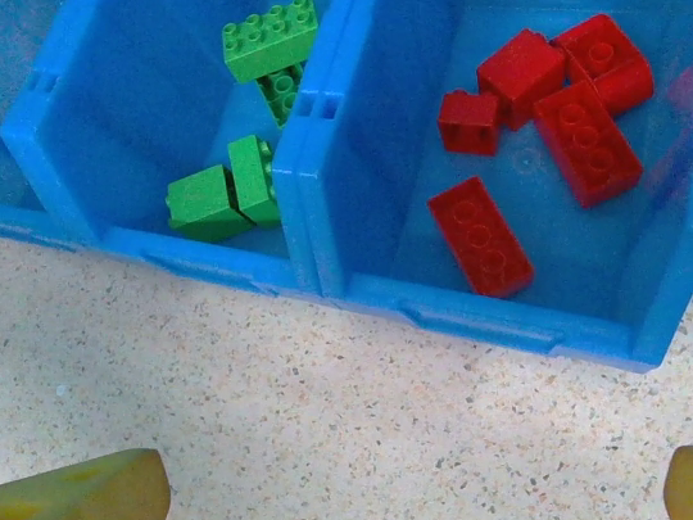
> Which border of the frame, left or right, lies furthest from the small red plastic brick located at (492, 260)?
left
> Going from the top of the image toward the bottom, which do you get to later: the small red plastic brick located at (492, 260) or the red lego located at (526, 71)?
the small red plastic brick
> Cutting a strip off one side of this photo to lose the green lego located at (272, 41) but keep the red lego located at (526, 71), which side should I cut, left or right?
left
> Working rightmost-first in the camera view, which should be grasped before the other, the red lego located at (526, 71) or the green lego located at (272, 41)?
the red lego
